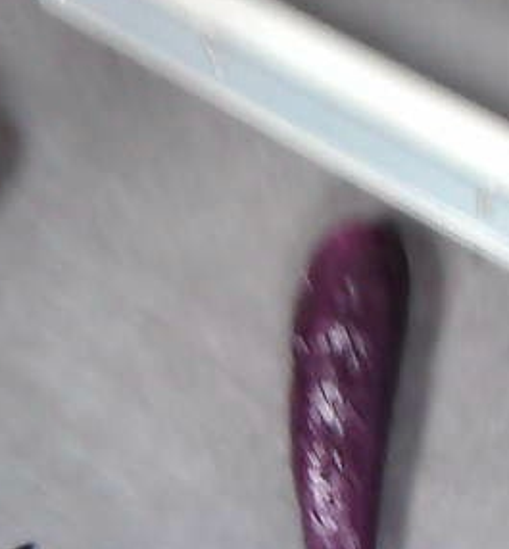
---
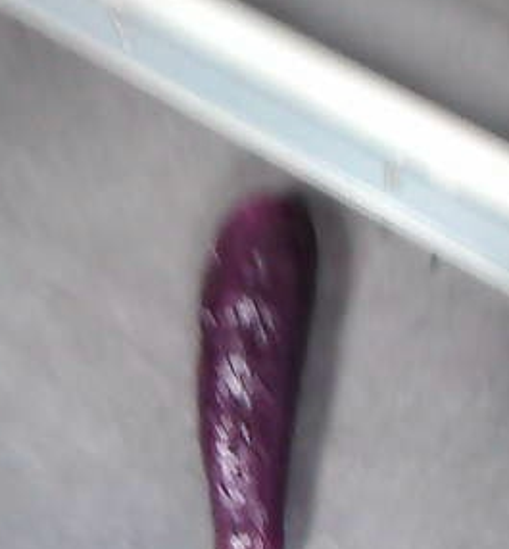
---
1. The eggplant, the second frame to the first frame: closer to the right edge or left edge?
Right edge.
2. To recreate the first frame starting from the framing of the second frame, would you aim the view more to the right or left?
Left.
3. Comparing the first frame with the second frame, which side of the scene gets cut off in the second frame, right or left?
Left.
